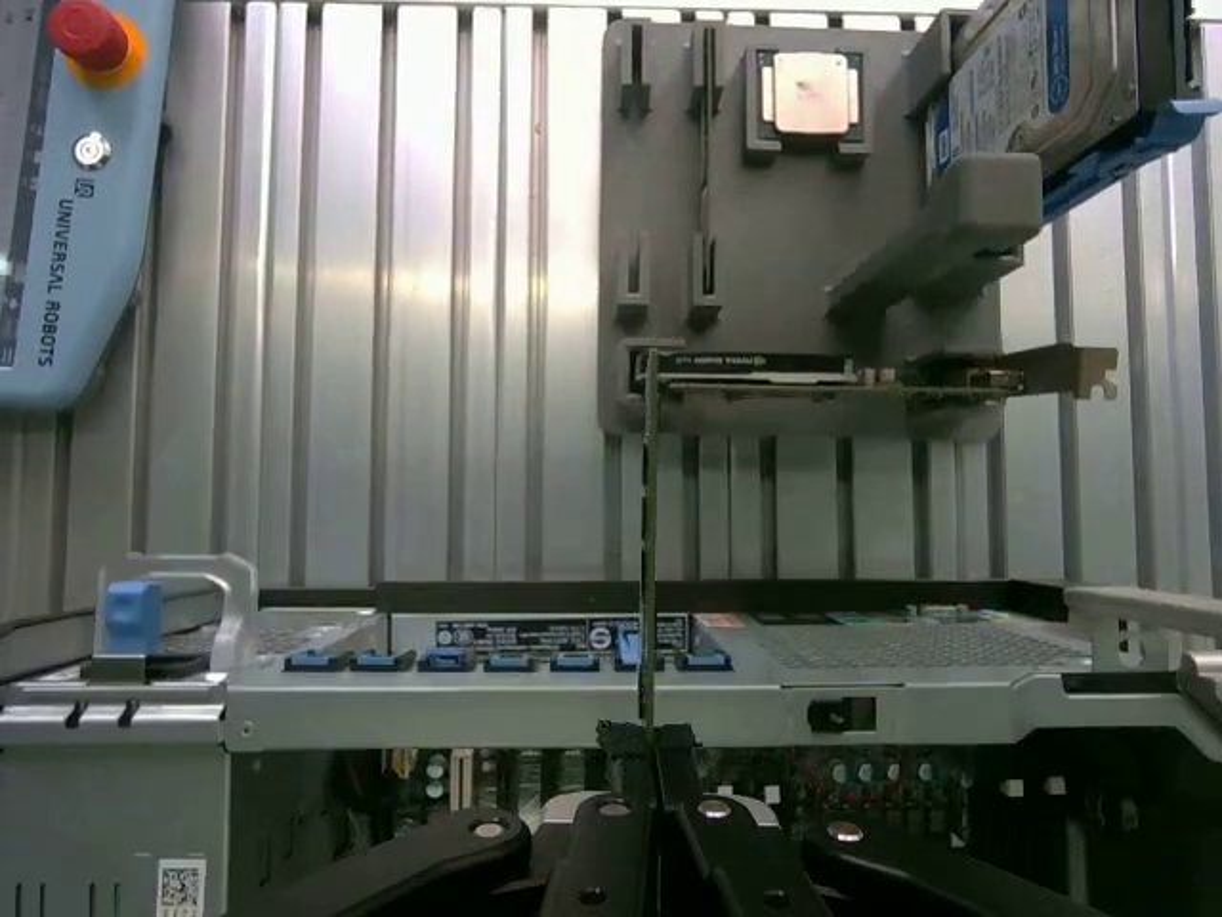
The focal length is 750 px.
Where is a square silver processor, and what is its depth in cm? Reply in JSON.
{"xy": [812, 94], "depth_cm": 37.8}
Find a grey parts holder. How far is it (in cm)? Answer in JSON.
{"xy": [757, 237], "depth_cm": 38.5}
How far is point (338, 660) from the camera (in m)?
0.23
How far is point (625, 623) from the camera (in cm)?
36.3
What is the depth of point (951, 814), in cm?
35.8
